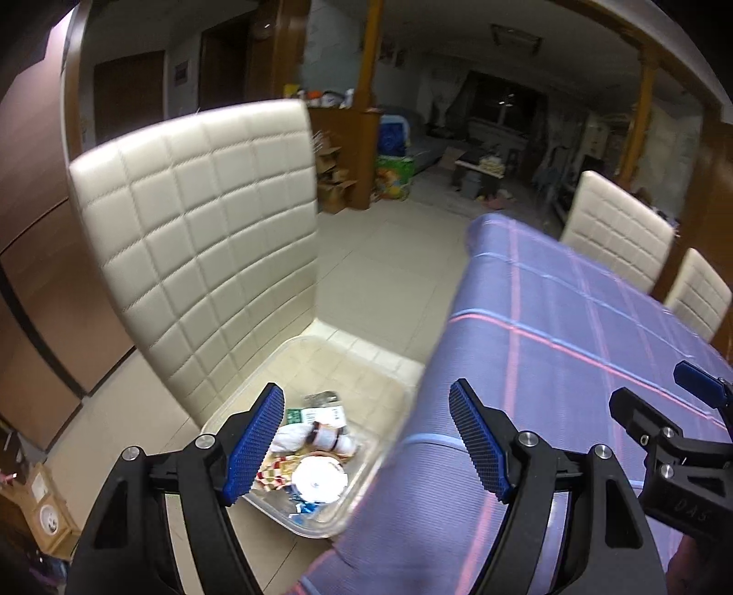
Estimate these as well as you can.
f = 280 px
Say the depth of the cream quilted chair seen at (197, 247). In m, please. Approximately 0.315 m.
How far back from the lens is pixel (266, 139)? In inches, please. Around 13.5 in.
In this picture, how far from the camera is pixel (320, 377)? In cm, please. Its depth is about 51.3 cm.
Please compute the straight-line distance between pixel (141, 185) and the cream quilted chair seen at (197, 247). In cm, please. That's roughly 12.1 cm.
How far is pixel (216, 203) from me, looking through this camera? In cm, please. Its depth is about 31.8 cm.
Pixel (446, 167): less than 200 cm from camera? no
